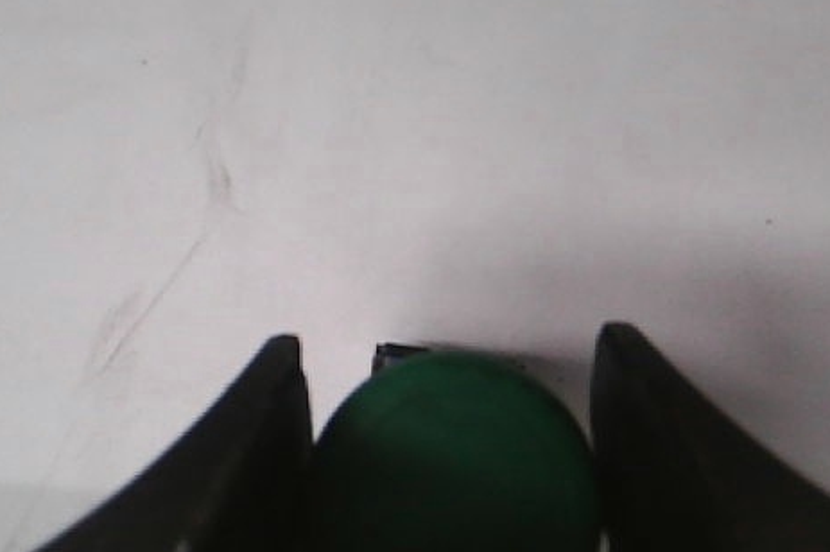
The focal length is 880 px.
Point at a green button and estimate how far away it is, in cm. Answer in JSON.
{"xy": [456, 488], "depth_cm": 10.1}
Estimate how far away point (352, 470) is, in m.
0.102
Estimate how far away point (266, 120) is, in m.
0.200
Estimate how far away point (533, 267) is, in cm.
19.1
